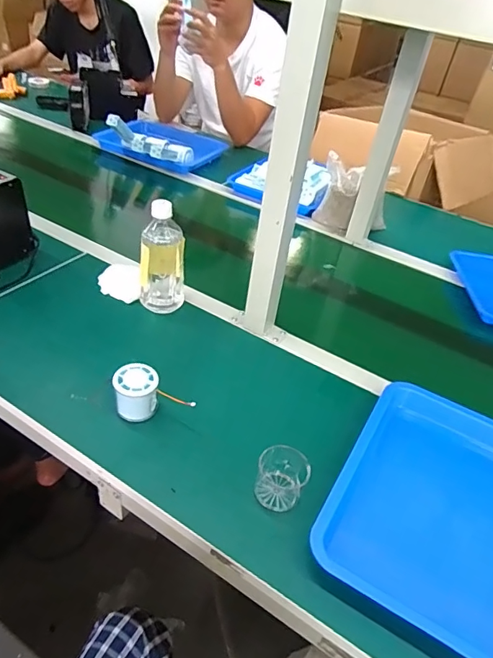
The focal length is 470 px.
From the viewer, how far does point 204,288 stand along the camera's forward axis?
72.02 inches

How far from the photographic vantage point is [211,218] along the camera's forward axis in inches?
66.99

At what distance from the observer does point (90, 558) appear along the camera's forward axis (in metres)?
1.155

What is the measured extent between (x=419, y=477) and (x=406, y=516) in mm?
68

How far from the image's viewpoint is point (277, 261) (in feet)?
2.314

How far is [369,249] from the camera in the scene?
109.7cm

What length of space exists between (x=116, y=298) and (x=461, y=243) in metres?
1.088

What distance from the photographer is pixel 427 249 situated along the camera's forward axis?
4.815ft

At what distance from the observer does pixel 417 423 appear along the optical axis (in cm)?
67.2

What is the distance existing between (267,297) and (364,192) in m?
0.448

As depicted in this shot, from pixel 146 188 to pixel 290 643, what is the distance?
3.906 ft

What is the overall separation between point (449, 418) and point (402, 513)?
0.560ft

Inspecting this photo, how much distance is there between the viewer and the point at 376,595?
0.476 meters

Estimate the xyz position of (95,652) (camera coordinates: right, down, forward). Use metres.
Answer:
(-0.211, 0.452, 0.605)

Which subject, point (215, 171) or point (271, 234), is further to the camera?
point (215, 171)

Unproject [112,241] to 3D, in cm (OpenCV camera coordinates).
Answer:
(-54.4, -34.8, 189.5)

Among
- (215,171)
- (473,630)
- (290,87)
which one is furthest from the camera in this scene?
(215,171)

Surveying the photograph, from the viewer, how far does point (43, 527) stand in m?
1.089

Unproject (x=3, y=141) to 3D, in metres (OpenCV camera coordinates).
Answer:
(-1.087, -0.828, 2.109)

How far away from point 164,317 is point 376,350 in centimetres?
64.9

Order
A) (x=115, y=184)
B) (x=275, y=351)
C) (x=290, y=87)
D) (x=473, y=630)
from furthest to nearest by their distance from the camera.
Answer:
(x=115, y=184), (x=275, y=351), (x=290, y=87), (x=473, y=630)

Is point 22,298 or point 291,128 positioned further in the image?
point 22,298

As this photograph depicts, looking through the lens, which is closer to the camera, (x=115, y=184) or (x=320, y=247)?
(x=320, y=247)
